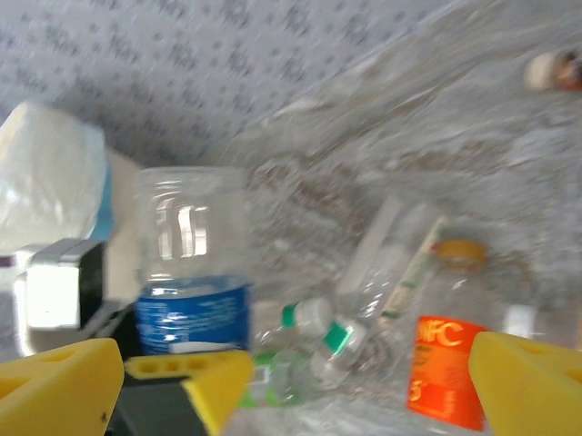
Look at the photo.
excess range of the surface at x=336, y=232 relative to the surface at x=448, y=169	67 millimetres
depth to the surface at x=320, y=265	452 millimetres
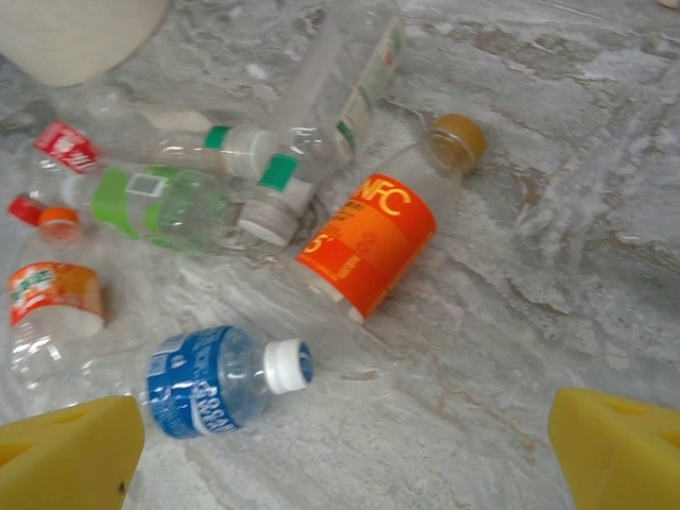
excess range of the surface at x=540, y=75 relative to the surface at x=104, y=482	241 millimetres
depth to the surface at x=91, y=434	77 millimetres
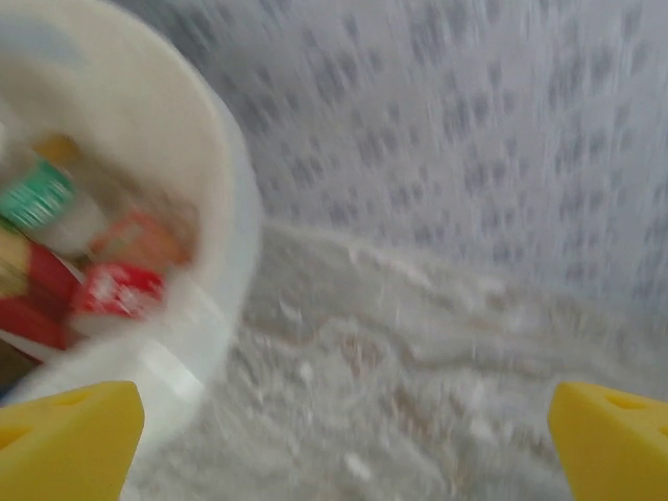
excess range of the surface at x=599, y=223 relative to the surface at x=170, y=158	199 millimetres
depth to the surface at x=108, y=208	313 millimetres
